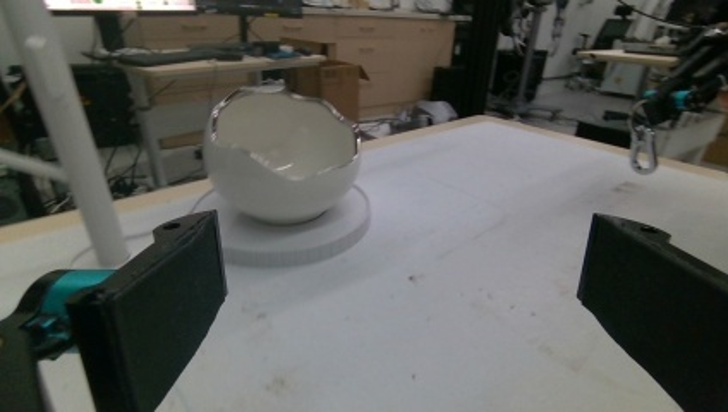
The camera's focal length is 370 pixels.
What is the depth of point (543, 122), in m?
3.317
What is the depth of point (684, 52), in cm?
35.8
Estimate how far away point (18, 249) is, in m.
0.304
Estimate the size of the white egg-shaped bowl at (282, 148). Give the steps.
Physical size ~ 12.0 cm
Opposite edges: (206, 133), (352, 180)
Apparent size = sqrt((352 - 206)**2 + (180 - 133)**2) = 153 px
